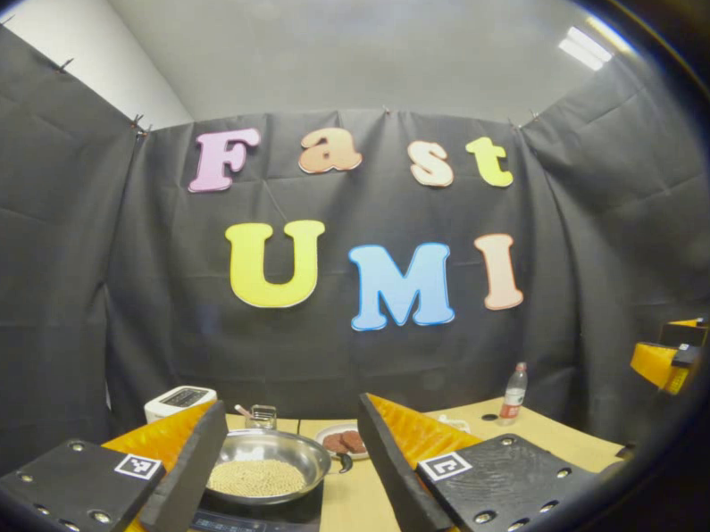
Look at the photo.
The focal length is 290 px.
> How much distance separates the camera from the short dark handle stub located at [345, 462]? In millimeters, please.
~553 millimeters
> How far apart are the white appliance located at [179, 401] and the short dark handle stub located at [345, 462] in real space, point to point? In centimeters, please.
~47.0 centimeters
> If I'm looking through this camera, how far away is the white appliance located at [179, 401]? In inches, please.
~22.4 inches
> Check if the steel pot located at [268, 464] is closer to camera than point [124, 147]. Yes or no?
yes
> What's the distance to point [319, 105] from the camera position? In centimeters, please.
~242.7 centimeters
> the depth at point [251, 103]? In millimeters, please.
~2299 millimeters
